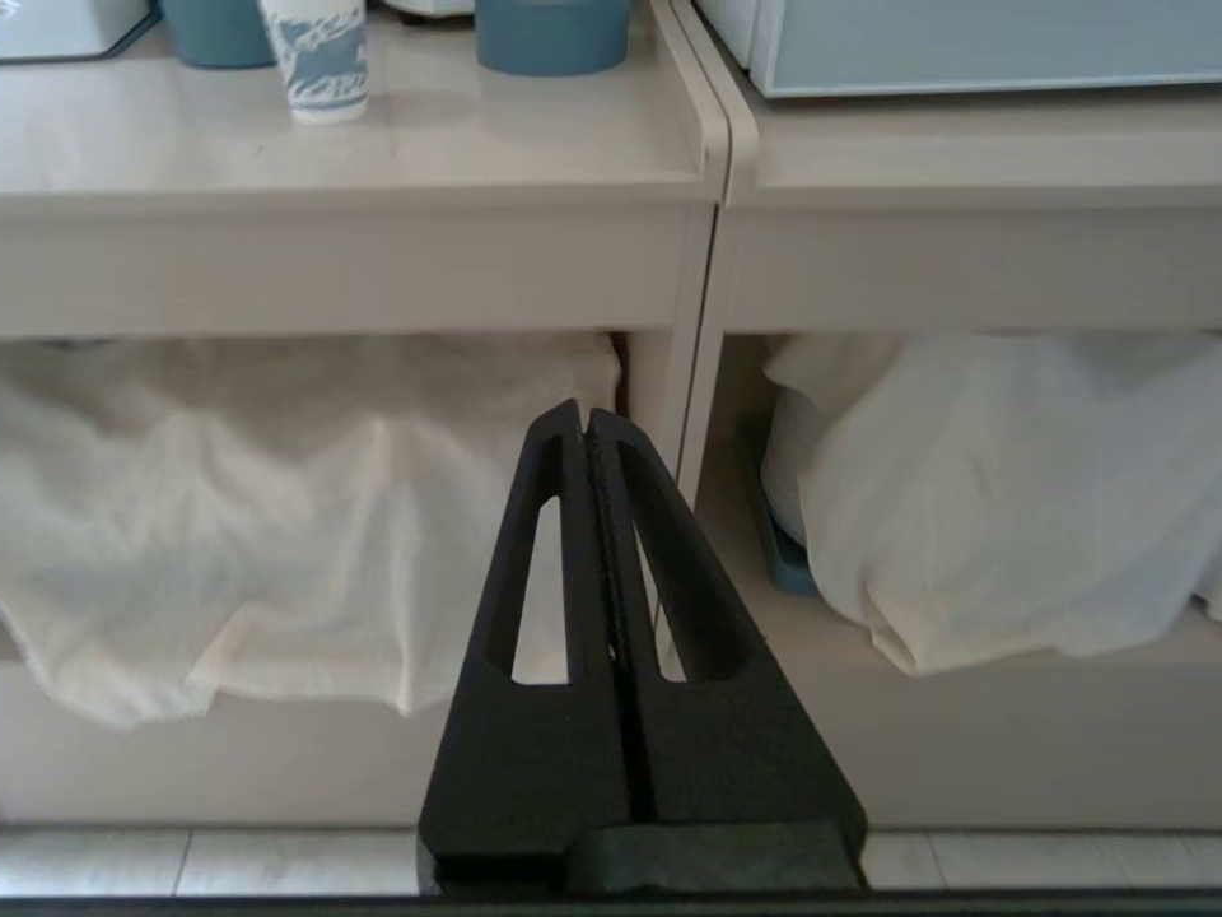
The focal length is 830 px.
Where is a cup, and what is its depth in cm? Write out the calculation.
Location: (334, 80)
Opposite edges: (279, 62), (365, 59)
Apparent size = sqrt((365 - 279)^2 + (62 - 59)^2) = 86 px
True size: about 5.4 cm
Depth = focal length * true size / apparent size = 830 * 5.4 / 86 = 52.1 cm
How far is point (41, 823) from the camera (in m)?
1.07
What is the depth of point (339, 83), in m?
0.53
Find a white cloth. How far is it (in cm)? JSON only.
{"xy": [220, 501], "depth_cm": 77.9}
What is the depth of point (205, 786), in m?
0.99
